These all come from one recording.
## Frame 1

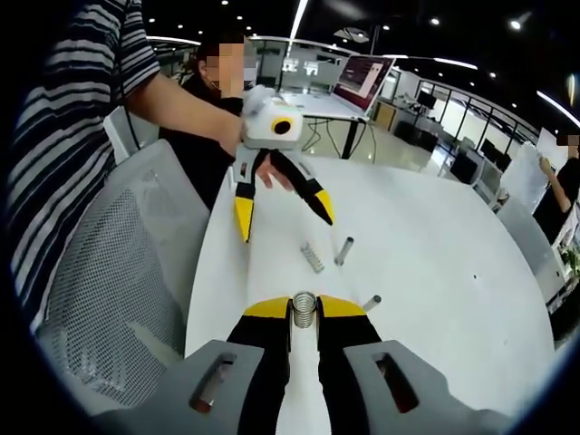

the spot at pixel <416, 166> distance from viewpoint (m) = 3.026
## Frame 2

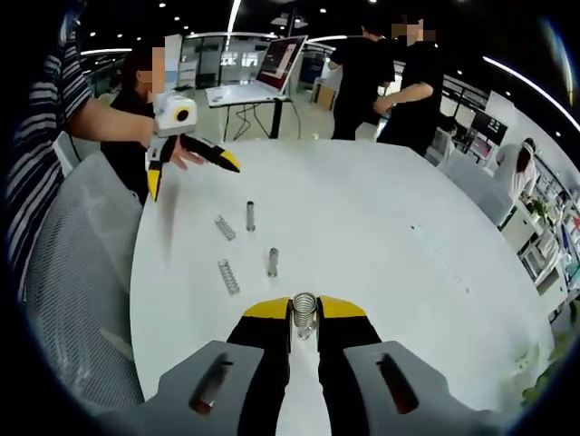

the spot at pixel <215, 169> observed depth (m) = 0.463
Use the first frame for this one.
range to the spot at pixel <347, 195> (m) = 0.466
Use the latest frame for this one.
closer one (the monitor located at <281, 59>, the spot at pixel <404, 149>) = monitor located at <281, 59>
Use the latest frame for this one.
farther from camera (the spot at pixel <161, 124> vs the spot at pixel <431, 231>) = spot at pixel <431, 231>
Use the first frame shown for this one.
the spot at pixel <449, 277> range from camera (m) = 0.303
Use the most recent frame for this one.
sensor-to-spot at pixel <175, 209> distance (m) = 0.339
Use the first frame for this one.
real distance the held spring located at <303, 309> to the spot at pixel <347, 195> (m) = 0.388
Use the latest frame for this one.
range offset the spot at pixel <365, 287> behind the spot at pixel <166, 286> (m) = 0.057
